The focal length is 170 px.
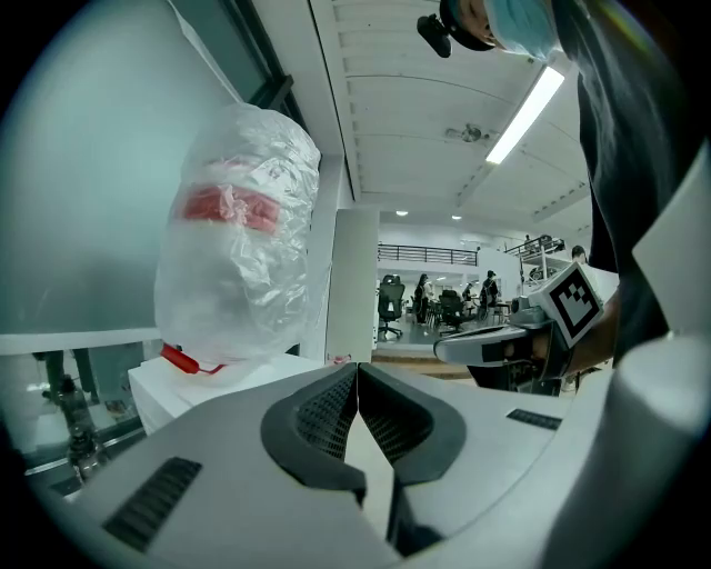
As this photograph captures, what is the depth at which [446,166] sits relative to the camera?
218.9 centimetres

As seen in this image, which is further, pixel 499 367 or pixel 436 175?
pixel 436 175

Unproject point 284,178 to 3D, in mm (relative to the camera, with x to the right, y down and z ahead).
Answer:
(-119, -177, 245)

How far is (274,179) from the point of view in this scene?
0.750 ft

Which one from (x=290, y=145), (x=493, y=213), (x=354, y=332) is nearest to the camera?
(x=290, y=145)

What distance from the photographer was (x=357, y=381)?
0.098 meters

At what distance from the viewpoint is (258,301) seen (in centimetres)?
19.8

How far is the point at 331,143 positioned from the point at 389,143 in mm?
853

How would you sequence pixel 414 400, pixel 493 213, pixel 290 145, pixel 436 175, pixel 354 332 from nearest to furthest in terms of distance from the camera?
pixel 414 400
pixel 290 145
pixel 354 332
pixel 436 175
pixel 493 213

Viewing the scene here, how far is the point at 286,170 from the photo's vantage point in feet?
0.803

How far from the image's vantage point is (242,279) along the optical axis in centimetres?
18.1

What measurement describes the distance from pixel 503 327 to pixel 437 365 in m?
2.613

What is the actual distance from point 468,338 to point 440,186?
3.496 meters

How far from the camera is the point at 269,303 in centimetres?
21.4

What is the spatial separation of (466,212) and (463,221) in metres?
0.343

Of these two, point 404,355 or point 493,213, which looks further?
point 493,213

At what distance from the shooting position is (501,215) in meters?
3.108

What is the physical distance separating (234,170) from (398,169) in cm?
300.1

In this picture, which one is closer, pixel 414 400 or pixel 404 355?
pixel 414 400

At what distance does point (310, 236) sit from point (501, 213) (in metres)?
4.303

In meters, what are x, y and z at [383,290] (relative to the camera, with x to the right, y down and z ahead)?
(0.612, 0.165, 3.627)

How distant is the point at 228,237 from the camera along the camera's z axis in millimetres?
174

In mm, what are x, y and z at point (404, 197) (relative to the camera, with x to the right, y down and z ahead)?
(1048, -1833, 3283)
